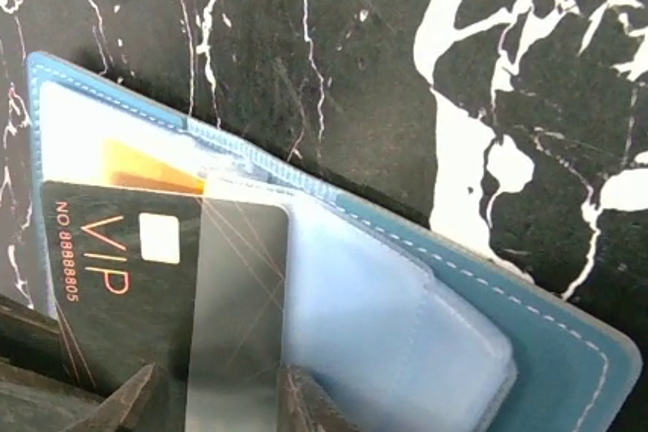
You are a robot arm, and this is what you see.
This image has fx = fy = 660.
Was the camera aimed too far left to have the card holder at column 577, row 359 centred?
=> yes
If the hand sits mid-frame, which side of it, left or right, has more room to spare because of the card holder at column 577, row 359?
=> left
